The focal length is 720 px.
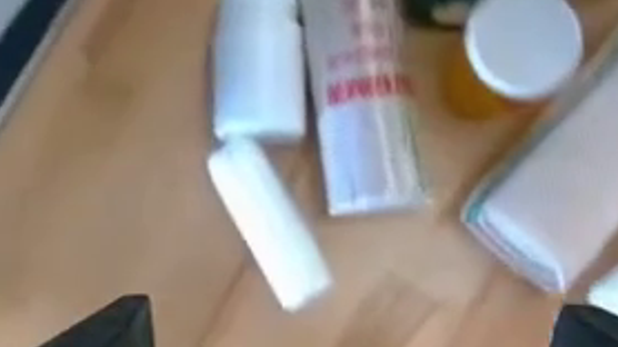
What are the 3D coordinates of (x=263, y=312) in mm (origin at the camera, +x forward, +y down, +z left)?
(331, 65, 21)

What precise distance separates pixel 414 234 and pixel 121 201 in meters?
0.139

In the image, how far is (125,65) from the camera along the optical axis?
345 mm

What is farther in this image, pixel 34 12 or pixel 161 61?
pixel 161 61

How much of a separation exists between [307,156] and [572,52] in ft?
0.409

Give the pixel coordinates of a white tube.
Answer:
(272, 225)

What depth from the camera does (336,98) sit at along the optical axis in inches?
12.14

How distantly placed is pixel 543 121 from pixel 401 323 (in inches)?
4.40

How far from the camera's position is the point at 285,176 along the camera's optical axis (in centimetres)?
34.2

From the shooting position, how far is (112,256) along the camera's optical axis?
1.086 ft

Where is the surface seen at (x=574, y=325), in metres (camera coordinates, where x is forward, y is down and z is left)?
(0.098, 0.021, -0.036)

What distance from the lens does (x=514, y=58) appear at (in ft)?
0.948

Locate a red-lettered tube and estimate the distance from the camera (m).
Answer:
(354, 41), 0.308 m

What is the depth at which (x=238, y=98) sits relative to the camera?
31.3 cm

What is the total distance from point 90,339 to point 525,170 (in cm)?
25.3

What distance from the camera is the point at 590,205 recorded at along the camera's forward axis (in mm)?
306

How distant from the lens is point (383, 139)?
30.2 centimetres

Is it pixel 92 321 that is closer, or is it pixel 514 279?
pixel 92 321

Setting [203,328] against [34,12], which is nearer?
[34,12]
